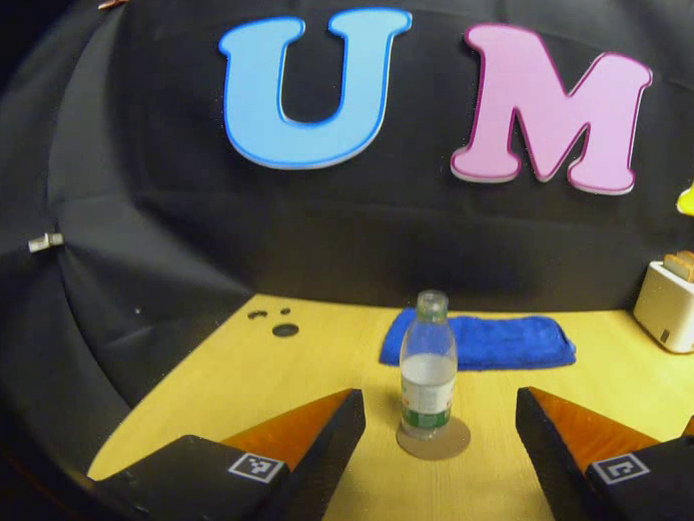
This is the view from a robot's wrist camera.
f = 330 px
Operator: Which of the two, the round brown coaster @ (437, 446) or the point at (462, 161), is further from the camera?
Robot: the point at (462, 161)
Operator: Which of the two, the point at (427, 361) or the white toaster @ (679, 307), is further from the camera?
Robot: the white toaster @ (679, 307)
Operator: Which of the two, the point at (235, 275) or the point at (493, 335), is further from the camera?
Robot: the point at (235, 275)
Operator: Which of the two, the point at (203, 424) or the point at (491, 324), is further from the camera?
Robot: the point at (491, 324)
Operator: What's the depth of the point at (612, 89) in this frame?
Robot: about 30.1 cm
Operator: I'm wondering how far the point at (462, 161) is from the point at (203, 424).
Robot: about 55.3 cm
Operator: How distant is the folded blue towel @ (484, 342) from the point at (491, 324)?
Robot: about 5.5 cm
Operator: In this picture, how far from the camera is the folded blue towel @ (484, 342)?
Robot: about 45.5 cm
